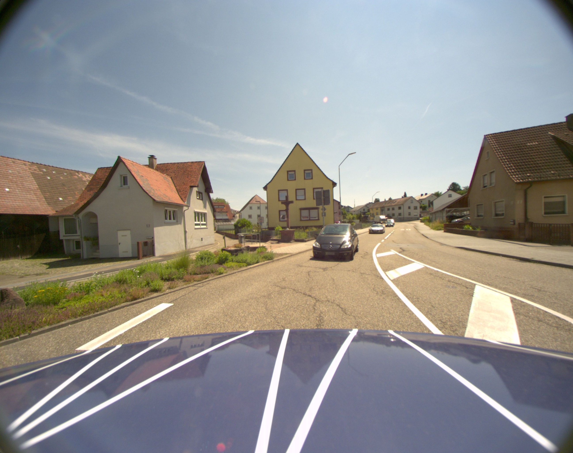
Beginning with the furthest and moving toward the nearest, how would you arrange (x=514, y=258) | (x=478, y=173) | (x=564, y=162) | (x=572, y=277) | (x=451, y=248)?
(x=478, y=173) > (x=564, y=162) > (x=451, y=248) > (x=514, y=258) > (x=572, y=277)

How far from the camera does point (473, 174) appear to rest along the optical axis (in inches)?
822

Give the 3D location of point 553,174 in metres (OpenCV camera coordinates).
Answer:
(18.59, -3.79, 14.06)

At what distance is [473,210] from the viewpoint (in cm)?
2155

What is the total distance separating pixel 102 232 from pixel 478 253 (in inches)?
945

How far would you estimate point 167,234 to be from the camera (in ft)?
52.9

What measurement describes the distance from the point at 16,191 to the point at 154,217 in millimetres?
13997

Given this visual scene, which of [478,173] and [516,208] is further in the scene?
[478,173]

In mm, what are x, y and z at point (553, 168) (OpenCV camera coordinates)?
(19041, -4313, 14391)

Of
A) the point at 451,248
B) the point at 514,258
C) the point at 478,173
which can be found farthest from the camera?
the point at 478,173

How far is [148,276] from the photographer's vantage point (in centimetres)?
567

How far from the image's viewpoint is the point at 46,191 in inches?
762

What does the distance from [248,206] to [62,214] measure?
6046 cm

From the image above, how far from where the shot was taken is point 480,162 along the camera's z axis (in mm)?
19808

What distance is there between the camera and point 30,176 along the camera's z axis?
62.4 feet

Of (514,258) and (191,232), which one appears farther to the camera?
(191,232)

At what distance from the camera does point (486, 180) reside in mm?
19226

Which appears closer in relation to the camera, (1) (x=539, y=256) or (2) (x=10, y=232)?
(1) (x=539, y=256)

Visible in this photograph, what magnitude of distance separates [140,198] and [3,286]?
7718mm

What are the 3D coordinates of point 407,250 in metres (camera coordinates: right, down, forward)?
(7.21, 1.31, 12.07)

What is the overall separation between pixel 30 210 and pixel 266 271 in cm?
2361

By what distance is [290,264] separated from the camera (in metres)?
8.60

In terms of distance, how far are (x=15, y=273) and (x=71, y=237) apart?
22.6 ft
